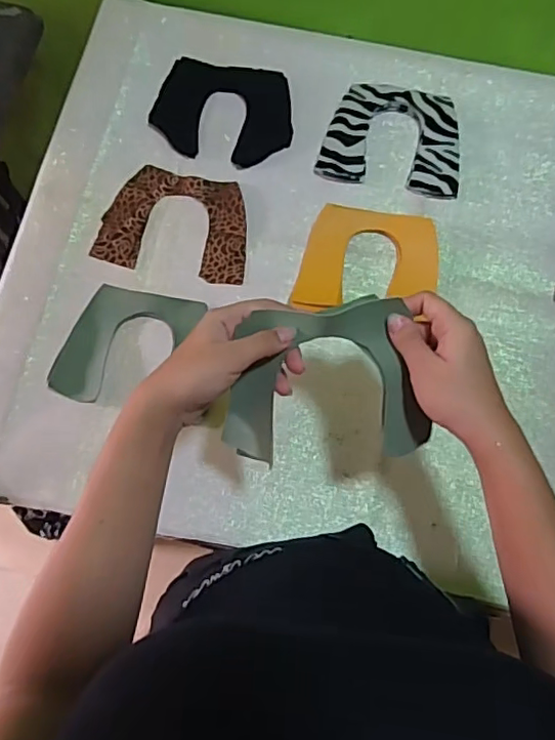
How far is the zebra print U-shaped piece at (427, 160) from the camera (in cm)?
66.0
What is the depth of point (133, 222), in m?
0.64
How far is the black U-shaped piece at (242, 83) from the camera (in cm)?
67.9
